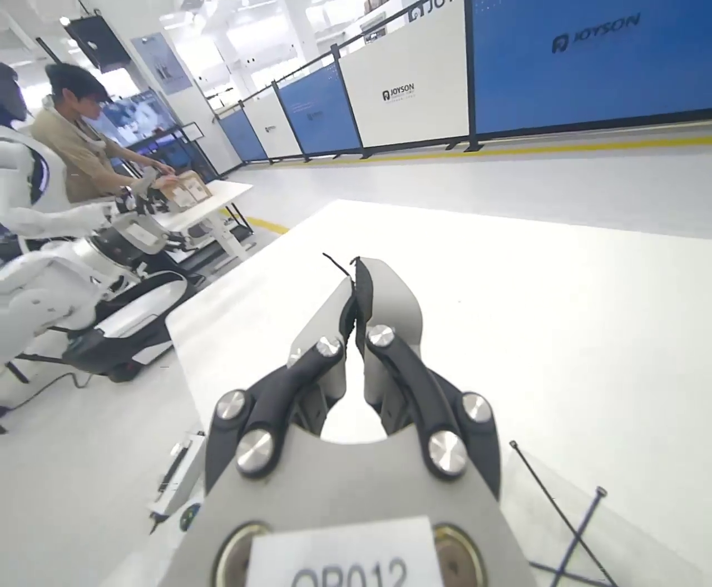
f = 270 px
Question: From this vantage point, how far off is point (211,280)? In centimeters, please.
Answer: 222.7 cm.

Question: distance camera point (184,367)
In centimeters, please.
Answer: 44.1 cm.

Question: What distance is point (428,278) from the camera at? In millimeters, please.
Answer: 416 mm.

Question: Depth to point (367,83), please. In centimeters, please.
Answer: 250.7 cm.

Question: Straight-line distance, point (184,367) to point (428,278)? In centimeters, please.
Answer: 45.6 cm.

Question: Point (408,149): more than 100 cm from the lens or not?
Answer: Yep.

